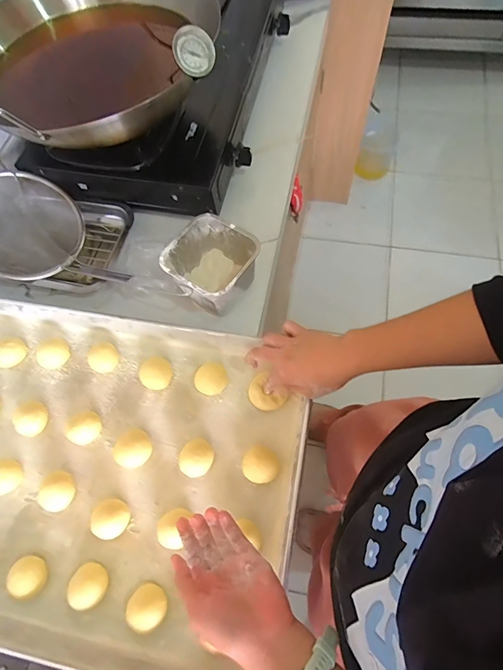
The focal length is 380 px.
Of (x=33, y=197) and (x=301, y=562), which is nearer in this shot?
(x=33, y=197)

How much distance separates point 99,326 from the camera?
586mm

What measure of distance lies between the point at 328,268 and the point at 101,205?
992 millimetres

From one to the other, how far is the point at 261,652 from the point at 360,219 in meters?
1.488

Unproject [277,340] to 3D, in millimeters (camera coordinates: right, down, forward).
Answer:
(33, 7, 494)

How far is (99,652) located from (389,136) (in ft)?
6.086

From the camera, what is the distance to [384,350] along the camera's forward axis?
1.369ft

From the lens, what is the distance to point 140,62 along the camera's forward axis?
787 millimetres

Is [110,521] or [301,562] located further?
[301,562]

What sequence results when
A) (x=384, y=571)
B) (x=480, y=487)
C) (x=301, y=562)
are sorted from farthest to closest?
(x=301, y=562) → (x=384, y=571) → (x=480, y=487)

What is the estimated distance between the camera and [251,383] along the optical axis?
544 millimetres

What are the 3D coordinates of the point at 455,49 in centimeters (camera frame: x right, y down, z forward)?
(91.2, -127.6, 170.2)

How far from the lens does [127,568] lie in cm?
46.1

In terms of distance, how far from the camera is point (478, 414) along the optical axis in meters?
0.231

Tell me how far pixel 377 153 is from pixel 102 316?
1.425m

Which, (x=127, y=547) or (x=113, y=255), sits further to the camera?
(x=113, y=255)

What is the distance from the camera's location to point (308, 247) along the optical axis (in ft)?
4.926

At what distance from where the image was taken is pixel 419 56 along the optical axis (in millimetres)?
1745

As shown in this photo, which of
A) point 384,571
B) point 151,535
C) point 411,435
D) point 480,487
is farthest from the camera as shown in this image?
point 151,535

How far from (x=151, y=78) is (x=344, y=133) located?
3.020 ft

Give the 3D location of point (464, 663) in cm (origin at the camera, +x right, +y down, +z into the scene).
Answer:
(8.1, 12.5, 14.5)

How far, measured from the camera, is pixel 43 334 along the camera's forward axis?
0.610 metres

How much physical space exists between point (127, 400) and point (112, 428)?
1.69 inches
